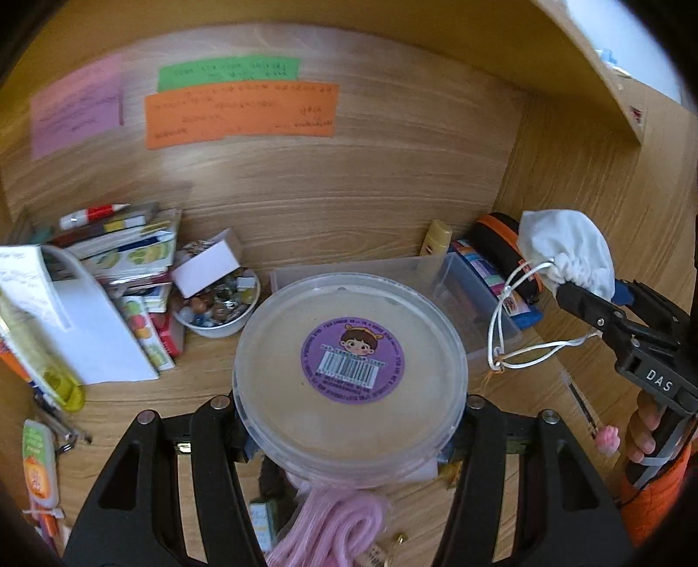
(1) How far is the point at (484, 178) from where the picture was taken (cm)? Return JSON.
Solution: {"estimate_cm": 38.2}
(2) distance camera the point at (159, 401)
Give it in cm. Return JSON.
Solution: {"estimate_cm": 21.6}
(3) Who's farther from the camera here, the point at (430, 216) or the point at (380, 190)? Return JSON.
Solution: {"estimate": "point at (430, 216)"}
(4) Given 20 cm, is the point at (371, 378) nearer the camera than that? Return JSON.
Solution: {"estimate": true}
